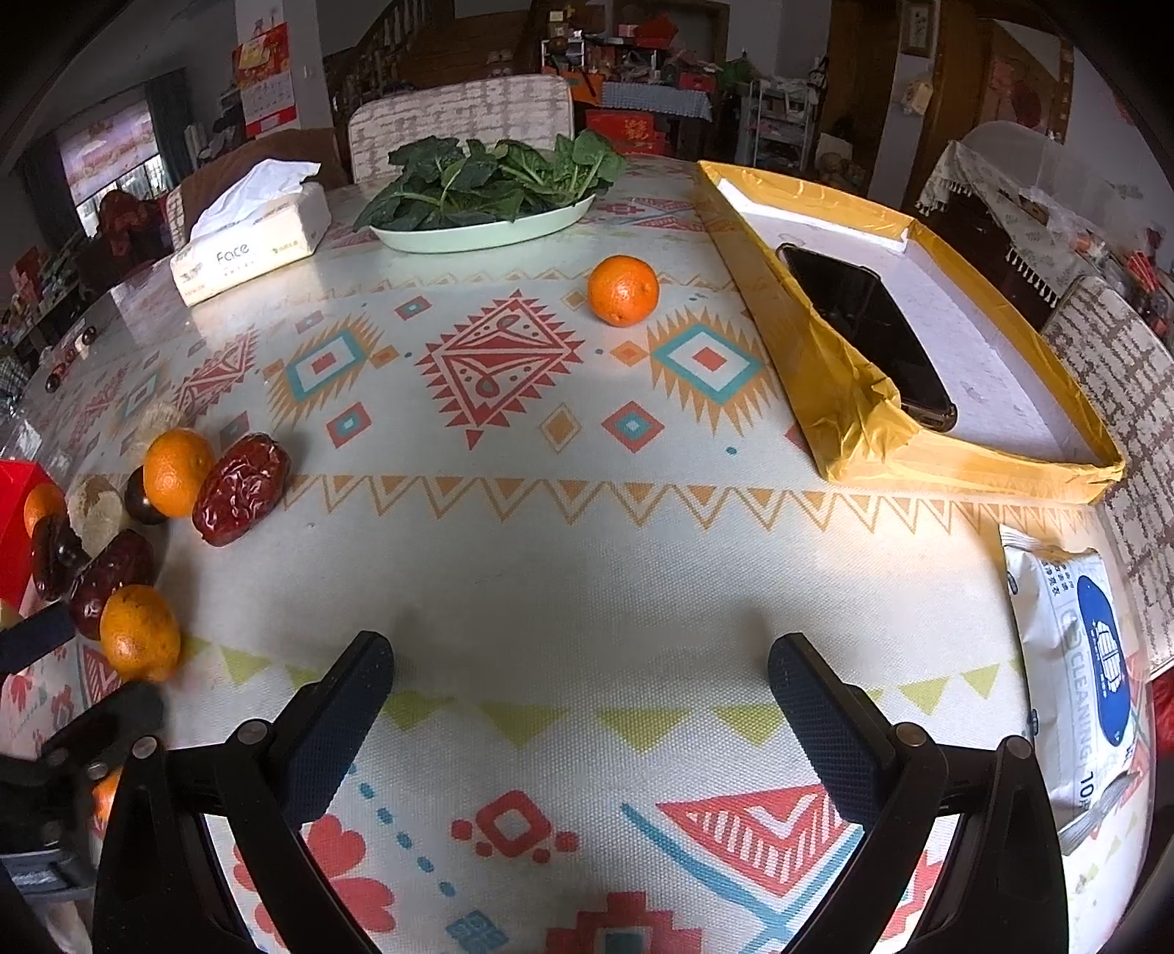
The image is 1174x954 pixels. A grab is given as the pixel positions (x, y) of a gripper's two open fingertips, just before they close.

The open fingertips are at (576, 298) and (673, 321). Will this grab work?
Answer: Yes

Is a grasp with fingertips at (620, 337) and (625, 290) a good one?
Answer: Yes

